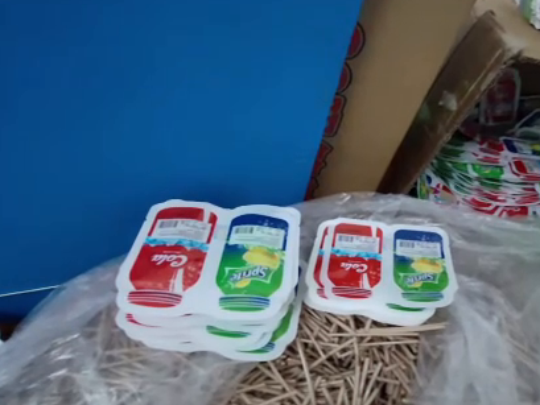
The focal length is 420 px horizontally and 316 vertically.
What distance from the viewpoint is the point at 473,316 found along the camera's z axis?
0.326 metres

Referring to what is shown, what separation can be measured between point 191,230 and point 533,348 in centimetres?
31.4

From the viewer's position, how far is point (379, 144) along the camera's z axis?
0.478m

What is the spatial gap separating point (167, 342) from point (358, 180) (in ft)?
1.071

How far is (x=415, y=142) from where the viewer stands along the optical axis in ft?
1.946

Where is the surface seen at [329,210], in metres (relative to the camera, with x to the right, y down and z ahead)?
(0.068, 0.012, 0.463)

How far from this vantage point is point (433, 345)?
1.073 feet

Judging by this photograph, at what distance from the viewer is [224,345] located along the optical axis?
0.335m

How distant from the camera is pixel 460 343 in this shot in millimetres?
303

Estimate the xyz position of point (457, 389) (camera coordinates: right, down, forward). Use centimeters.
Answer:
(13.8, 18.3, 28.0)

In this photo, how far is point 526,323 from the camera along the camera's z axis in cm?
32.7

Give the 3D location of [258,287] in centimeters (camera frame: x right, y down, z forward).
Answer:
(-0.7, 8.7, 31.7)

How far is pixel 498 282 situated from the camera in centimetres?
37.0

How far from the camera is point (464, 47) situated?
1.707 ft
